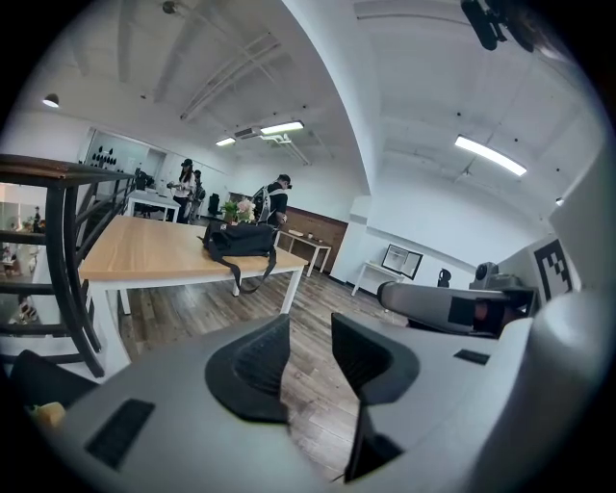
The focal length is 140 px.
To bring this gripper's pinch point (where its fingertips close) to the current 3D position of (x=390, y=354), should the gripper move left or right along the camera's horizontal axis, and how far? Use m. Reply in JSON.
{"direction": "right", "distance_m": 0.030}

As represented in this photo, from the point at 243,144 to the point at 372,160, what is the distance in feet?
15.065

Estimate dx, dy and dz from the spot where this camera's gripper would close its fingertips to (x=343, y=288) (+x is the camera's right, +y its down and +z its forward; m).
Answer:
(0.739, 0.873, 2.893)

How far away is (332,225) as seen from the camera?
11.875 ft

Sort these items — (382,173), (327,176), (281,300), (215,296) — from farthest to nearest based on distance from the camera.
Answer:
(327,176) → (382,173) → (281,300) → (215,296)

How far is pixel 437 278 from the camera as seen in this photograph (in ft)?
7.917

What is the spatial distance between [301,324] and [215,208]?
5807 mm

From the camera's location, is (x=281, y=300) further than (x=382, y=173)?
No

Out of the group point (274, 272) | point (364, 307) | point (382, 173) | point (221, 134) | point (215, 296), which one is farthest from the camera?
point (221, 134)

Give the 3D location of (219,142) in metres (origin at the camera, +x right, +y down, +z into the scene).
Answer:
(-2.935, -3.439, 3.787)

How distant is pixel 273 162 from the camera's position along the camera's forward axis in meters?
4.482

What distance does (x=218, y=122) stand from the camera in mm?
3460

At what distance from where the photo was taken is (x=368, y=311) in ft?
7.398

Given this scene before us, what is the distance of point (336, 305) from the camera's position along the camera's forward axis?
7.011 ft

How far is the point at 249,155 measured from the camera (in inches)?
198.76

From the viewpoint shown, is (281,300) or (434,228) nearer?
(281,300)

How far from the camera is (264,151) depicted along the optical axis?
4.499 meters

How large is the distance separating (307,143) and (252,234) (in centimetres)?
389.8

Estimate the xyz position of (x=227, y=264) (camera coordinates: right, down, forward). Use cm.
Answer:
(-34.5, 8.2, 57.3)

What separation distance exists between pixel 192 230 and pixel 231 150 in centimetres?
622.5

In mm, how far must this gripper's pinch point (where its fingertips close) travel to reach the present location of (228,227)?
684

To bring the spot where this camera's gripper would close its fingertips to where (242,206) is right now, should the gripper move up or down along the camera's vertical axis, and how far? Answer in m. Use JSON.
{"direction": "up", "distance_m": 0.317}

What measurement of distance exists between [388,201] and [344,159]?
1630 mm

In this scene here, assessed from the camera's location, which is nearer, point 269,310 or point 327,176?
point 269,310

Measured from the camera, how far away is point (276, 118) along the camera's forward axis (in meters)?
2.900

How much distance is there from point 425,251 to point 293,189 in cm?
375.0

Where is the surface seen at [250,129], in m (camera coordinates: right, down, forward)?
(-1.399, -2.821, 2.847)
